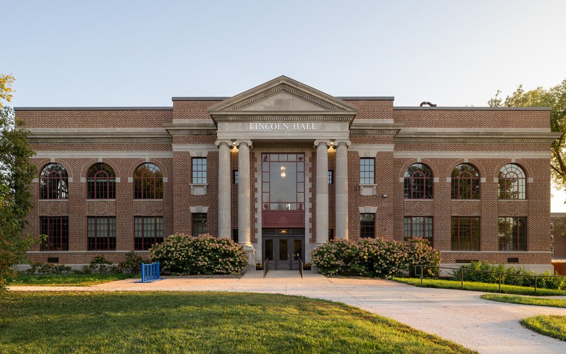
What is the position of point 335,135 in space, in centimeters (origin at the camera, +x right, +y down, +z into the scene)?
(329, -261, 2570)

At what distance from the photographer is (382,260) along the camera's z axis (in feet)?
75.1

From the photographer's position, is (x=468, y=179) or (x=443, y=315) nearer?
(x=443, y=315)

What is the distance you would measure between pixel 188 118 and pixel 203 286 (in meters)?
13.1

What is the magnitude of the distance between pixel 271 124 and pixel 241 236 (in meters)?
7.28

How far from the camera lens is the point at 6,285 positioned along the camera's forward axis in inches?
437

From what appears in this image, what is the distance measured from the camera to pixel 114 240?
28.5 m

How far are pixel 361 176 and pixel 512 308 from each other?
1557 centimetres

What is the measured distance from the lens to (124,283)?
19547 millimetres

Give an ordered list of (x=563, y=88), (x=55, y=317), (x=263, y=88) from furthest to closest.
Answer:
(x=563, y=88), (x=263, y=88), (x=55, y=317)

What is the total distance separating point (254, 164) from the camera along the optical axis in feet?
89.2

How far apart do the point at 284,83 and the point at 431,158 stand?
39.0 ft

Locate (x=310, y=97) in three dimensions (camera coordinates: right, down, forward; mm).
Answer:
(1740, -5005, 25750)

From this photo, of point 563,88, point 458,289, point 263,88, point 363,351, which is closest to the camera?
point 363,351

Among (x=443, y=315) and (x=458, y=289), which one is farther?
(x=458, y=289)

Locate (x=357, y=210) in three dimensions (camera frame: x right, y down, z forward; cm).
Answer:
(498, 225, 2736)

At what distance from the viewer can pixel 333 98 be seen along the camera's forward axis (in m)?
25.3

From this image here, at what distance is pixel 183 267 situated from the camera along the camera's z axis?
76.6 feet

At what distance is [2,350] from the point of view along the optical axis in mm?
7992

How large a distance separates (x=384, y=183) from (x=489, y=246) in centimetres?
883

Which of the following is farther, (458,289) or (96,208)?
(96,208)

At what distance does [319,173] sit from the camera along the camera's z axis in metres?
25.5

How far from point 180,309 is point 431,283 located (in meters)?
12.6
